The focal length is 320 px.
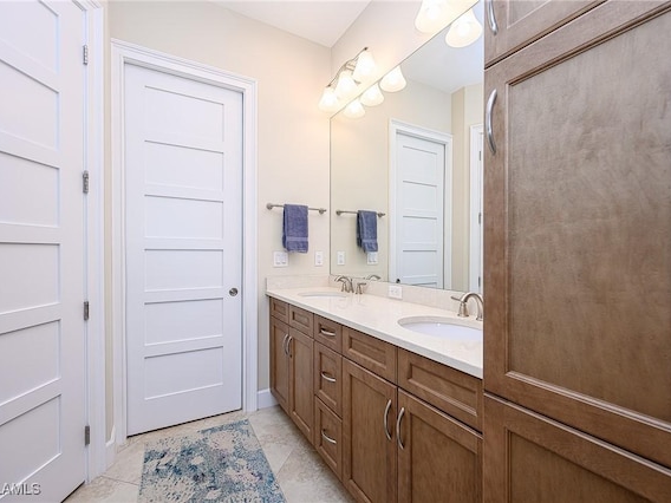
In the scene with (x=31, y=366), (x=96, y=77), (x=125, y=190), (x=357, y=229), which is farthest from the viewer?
(x=357, y=229)

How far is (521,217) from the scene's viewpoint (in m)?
0.72

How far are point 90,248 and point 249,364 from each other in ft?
4.12

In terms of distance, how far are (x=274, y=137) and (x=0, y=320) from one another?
184cm

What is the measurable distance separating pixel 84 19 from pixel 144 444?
7.72 ft

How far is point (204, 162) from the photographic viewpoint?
7.34 ft

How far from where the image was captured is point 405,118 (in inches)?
78.4

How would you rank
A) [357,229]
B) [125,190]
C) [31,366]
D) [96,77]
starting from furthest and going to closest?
[357,229] → [125,190] → [96,77] → [31,366]

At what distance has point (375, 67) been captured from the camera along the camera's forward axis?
2.20 meters

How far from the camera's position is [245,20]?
2.32 metres

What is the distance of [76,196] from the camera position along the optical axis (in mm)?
1569

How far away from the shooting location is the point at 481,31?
4.94 ft

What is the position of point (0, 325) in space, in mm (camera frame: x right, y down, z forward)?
(-1273, 281, 1228)

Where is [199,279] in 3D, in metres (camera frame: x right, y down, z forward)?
(-0.94, 0.19, 2.22)

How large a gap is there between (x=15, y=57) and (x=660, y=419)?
221 cm

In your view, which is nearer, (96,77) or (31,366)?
(31,366)

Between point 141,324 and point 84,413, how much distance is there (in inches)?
22.1

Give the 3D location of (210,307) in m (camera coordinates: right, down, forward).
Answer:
(-0.87, 0.39, 2.26)

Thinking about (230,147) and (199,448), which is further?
(230,147)

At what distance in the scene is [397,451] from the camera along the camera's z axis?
3.65 ft

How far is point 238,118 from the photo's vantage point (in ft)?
7.71

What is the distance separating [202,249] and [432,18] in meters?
1.93
